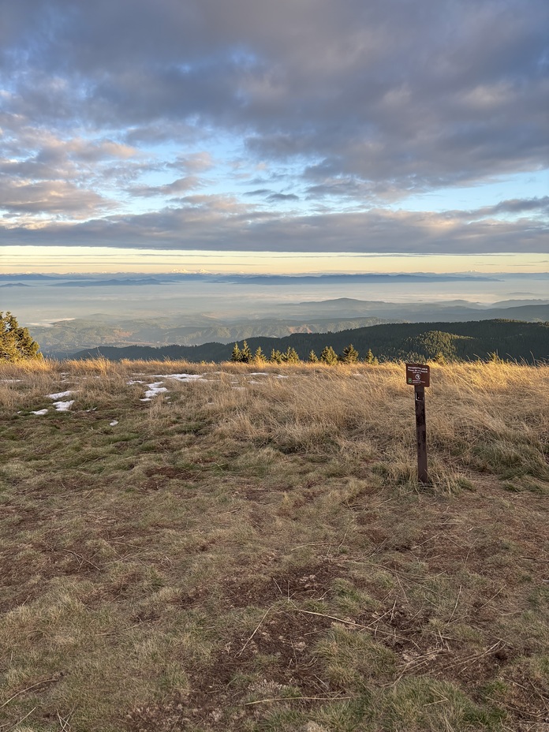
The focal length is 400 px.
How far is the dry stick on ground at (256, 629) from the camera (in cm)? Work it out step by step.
Opposite edges: (272, 606), (236, 657)
Real size ≈ 47.2 cm
Size in the image = √((272 - 236)² + (657 - 606)²) = 62 px
Distance = focal length · real size / size in the image = 400 · 47.2 / 62 = 304.5 cm
